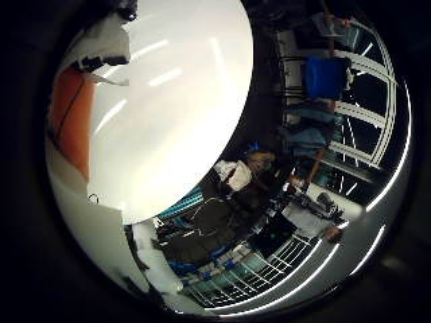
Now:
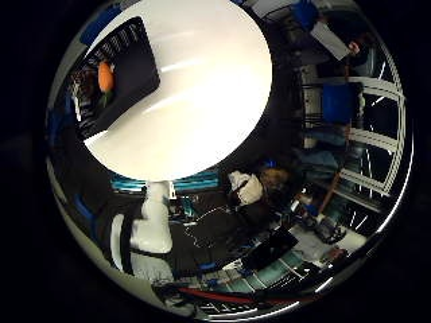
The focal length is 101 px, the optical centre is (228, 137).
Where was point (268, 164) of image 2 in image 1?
[254, 148]
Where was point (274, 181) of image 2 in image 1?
[261, 163]
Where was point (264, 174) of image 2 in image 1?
[251, 159]
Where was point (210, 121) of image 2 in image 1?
[166, 142]
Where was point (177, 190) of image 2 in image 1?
[163, 217]
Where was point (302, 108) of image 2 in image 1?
[281, 81]
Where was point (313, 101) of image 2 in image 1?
[293, 74]
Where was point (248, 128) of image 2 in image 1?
[227, 132]
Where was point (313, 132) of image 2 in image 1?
[298, 109]
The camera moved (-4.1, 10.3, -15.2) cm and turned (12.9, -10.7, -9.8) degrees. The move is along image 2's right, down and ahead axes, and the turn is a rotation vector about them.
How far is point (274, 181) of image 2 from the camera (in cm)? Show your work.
Same point in image 1: (261, 163)
Lens distortion: too large to triangulate
Depth: about 104.8 cm
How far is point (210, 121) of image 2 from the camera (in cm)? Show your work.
Same point in image 1: (166, 142)
Lens distortion: too large to triangulate
Depth: about 39.0 cm
